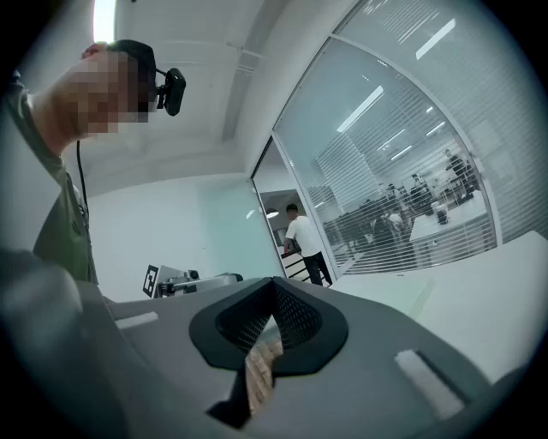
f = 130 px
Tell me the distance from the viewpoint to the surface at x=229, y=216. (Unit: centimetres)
That's 174.9 centimetres.
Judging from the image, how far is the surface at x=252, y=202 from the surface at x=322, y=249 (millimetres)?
The distance is about 1286 millimetres.
